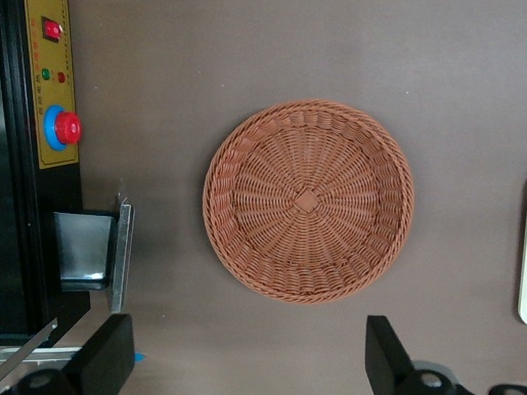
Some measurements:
Lateral offset, tool tip to the basket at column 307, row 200? Reply in plain English.
Answer: About 5.2 centimetres to the right.
Determine the axial distance between the fingertips and the basket. Reply in plain English.
Answer: Something like 42.9 centimetres.
